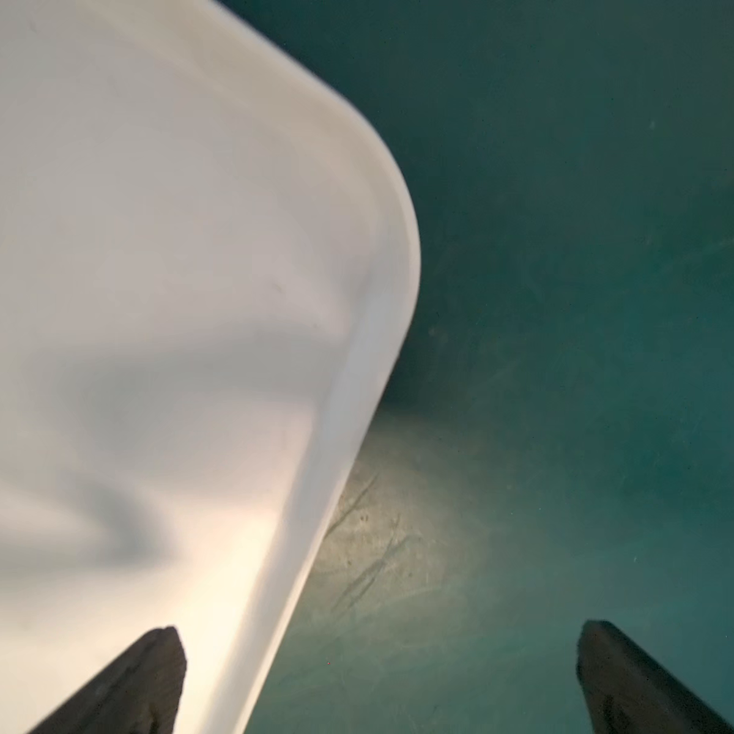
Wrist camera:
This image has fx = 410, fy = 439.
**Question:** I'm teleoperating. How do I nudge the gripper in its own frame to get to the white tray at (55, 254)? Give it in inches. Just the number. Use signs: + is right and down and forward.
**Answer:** -2.9, -2.9, 1.3

